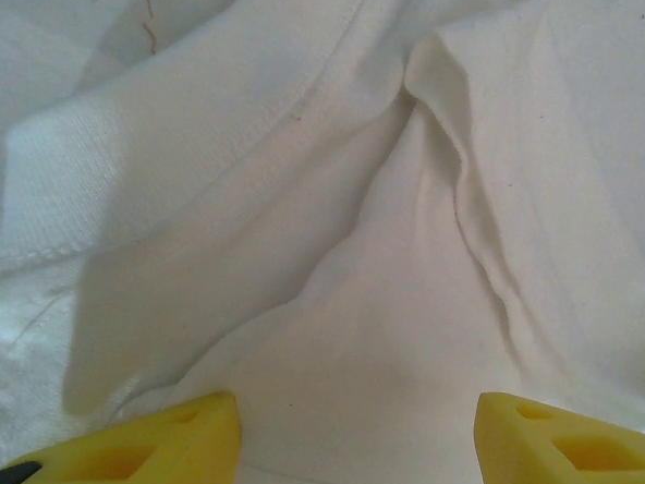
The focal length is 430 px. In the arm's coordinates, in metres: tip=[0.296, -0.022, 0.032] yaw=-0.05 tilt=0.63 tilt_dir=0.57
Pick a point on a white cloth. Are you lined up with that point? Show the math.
White cloth: pixel (356, 213)
Where the gripper would land, going straight down: (332, 396)
Offset right in the picture: about 0.009 m
Offset up in the picture: about 0.044 m
Picture right, in the arm's axes = (cos(yaw), sin(yaw)) = (cos(-0.05), sin(-0.05)) = (0.999, -0.050)
Picture up, in the arm's axes = (-sin(yaw), cos(yaw)) = (0.050, 0.999)
Move = offset right * picture right + offset up * picture up = 0.009 * (0.999, -0.050) + 0.044 * (0.050, 0.999) = (0.011, 0.044) m
Goal = tip + move = (0.296, -0.022) + (0.011, 0.044) = (0.307, 0.022) m
Distance to move = sqrt(0.011^2 + 0.044^2) = 0.045 m
Lined up (within 0.02 m)? 0.045 >= 0.02, so no
